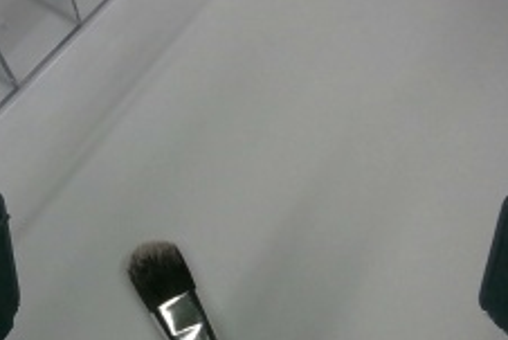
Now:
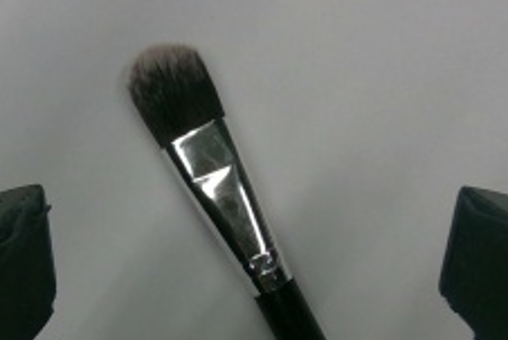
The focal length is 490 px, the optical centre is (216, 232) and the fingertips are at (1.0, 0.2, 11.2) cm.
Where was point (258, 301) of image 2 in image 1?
out of view
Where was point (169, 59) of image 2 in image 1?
[156, 251]
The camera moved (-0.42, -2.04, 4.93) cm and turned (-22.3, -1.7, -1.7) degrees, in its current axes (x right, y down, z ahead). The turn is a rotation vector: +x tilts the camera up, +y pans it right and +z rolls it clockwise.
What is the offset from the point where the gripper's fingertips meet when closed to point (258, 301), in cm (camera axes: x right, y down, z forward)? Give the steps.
Same point in image 1: out of view, so can't triangulate
Depth ≈ 13.7 cm
Right of the camera = (x - centre x) · depth / focal length = (258 - 216) · 13.7 / 490 = 1.2 cm
Down from the camera = (y - centre y) · depth / focal length = (301 - 232) · 13.7 / 490 = 1.9 cm
From the fingertips = (right, down, depth) - fingertips = (1.2, 1.9, 13.7) - (1.0, 0.2, 11.2) = (0.2, 1.7, 2.5) cm
Between the fingers? no
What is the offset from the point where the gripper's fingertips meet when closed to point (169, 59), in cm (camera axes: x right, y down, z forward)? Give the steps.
Same point in image 1: (156, 251)
Lens distortion: small
Without the rotation = (156, 251) rotated by (22.3, 1.7, 1.7) degrees = (170, 51)
Shift in y = 51 - 59 = -8 px, too small to triangulate
Depth ≈ 13.2 cm
Right of the camera = (x - centre x) · depth / focal length = (169 - 216) · 13.2 / 490 = -1.3 cm
Down from the camera = (y - centre y) · depth / focal length = (59 - 232) · 13.2 / 490 = -4.7 cm
From the fingertips = (right, down, depth) - fingertips = (-1.3, -4.7, 13.2) - (1.0, 0.2, 11.2) = (-2.3, -4.9, 2.0) cm
Between the fingers? no
